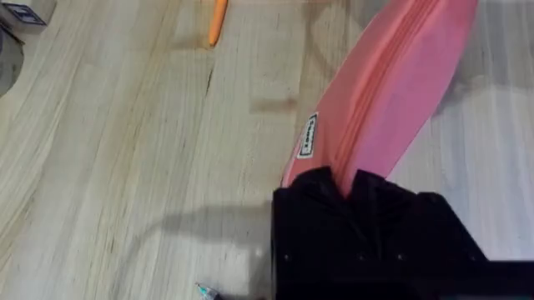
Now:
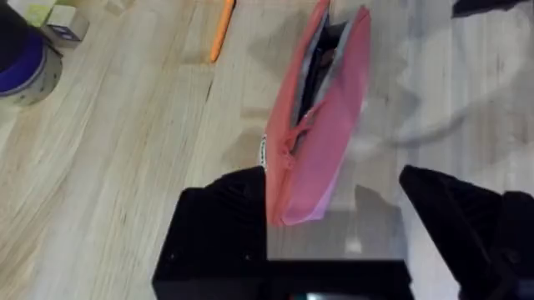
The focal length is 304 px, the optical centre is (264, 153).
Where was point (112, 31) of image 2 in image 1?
[84, 12]
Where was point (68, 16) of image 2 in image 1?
out of view
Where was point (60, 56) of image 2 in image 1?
[20, 43]
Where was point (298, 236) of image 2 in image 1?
hidden
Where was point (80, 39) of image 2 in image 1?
[45, 22]
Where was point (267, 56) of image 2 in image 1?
[277, 37]
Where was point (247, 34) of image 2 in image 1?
[251, 12]
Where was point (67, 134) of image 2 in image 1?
[32, 141]
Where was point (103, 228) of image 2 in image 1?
[85, 258]
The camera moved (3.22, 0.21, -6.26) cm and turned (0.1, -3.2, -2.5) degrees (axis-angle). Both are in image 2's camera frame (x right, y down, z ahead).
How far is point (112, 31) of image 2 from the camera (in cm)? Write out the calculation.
Match in image 1: (84, 12)
Lens distortion: small
Without the rotation = (84, 12) rotated by (-0.1, 3.2, 2.5) degrees = (112, 10)
Parallax in y = 10 - 31 = -21 px
Pixels from centre = 10 - 153 = -143 px
Depth = (focal length * move down - pixels from centre * move ahead) / parallax = (304 * 0.21 - (-143) * (-6.26)) / (-21) = (63.84 - 895.18) / (-21) = -831.34 / (-21) = 39.6 cm
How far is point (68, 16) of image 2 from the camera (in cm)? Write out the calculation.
Match in image 1: out of view, so can't triangulate
Depth by eye ≈ 37.6 cm
